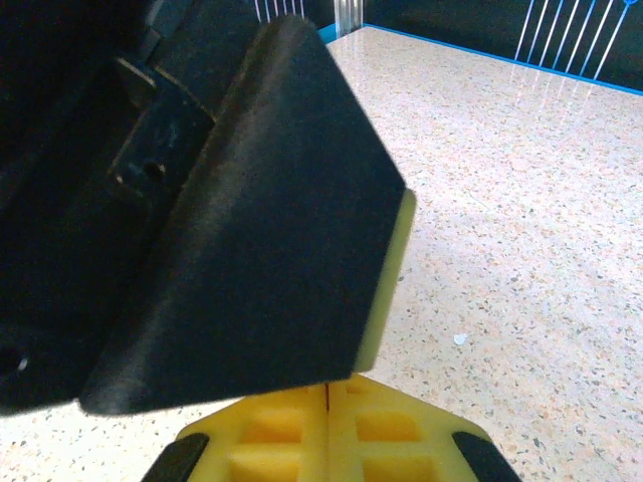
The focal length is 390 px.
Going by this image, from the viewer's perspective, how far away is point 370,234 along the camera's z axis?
0.216 ft

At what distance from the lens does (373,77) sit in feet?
1.810

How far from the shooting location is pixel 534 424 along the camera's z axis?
0.228 metres

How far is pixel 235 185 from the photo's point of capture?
0.049 m

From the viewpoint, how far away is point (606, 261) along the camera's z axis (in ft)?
0.994

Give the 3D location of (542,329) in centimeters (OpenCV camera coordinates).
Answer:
(15.1, 5.8, 26.9)

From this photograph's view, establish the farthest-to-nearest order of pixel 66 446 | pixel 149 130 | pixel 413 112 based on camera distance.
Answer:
pixel 413 112 > pixel 66 446 > pixel 149 130

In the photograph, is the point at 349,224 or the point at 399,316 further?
the point at 399,316

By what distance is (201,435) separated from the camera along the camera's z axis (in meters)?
0.064

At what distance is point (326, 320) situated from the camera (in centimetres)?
5.9

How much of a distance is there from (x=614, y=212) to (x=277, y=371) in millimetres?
387

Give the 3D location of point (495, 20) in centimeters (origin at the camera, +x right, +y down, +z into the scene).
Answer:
(25.5, -33.1, 57.3)

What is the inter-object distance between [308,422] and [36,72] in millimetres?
62

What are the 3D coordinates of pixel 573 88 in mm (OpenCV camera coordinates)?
(312, -195, 485)

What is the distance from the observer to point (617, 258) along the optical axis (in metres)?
0.304

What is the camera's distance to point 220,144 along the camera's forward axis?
0.167 feet

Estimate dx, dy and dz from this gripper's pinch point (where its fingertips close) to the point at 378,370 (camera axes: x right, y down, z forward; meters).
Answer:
(0.035, 0.048, 0.166)

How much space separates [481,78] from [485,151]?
0.169 m

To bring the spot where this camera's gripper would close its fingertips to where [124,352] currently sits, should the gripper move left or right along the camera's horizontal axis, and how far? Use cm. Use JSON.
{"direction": "left", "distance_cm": 2.3}

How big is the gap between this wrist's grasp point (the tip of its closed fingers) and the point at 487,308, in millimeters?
225

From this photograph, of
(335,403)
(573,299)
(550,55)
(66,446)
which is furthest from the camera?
(550,55)

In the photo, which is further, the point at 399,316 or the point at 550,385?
the point at 399,316

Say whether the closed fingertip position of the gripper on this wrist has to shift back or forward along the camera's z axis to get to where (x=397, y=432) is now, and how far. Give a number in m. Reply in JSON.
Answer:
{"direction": "back", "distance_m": 0.019}

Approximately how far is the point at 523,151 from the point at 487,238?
5.53 inches

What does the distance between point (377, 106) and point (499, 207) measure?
0.714ft

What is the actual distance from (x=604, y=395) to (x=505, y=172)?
0.222 m

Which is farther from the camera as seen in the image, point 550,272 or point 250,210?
point 550,272
